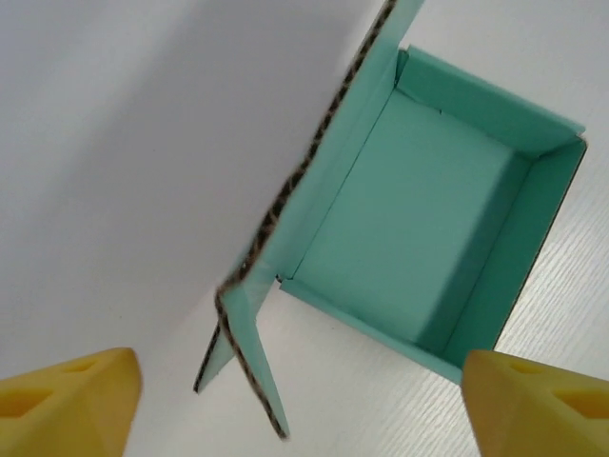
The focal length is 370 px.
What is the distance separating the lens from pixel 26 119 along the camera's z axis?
0.799 feet

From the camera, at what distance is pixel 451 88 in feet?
0.725

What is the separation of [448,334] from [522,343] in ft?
0.154

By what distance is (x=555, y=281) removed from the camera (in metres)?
0.231

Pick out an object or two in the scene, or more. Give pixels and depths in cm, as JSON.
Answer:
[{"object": "box", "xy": [409, 209], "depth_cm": 23.7}]

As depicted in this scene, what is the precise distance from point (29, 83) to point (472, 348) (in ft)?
1.055

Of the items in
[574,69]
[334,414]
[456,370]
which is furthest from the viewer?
[574,69]

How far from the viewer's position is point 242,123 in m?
0.246

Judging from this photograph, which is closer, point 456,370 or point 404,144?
point 456,370

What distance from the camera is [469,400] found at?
0.297ft

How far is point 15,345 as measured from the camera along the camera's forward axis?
0.219 meters

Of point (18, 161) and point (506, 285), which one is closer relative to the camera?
point (506, 285)

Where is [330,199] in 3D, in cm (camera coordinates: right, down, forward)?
(1.8, -1.8, 22.9)

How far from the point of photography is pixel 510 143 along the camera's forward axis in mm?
237

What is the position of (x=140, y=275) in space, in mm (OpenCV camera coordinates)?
(-99, 29, 228)

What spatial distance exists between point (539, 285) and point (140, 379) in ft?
0.763

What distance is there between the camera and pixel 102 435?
3.01 inches

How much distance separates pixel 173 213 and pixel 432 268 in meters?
0.165
